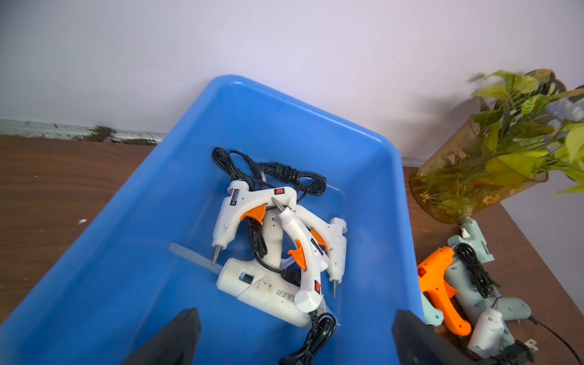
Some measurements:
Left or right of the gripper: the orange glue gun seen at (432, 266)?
Right.
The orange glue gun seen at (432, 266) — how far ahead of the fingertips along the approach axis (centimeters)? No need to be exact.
Approx. 20 cm.
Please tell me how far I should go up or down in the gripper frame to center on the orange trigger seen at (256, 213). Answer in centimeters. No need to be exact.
Down 6 cm.
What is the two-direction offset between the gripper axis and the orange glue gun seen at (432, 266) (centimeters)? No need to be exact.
Right 24 cm / down 17 cm.
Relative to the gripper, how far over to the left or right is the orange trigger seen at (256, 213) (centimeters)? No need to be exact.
Left 5 cm.
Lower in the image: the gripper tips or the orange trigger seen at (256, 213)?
The gripper tips.
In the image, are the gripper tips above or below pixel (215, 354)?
Above.
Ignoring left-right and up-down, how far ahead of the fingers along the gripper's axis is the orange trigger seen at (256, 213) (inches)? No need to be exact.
Approx. 7 in.
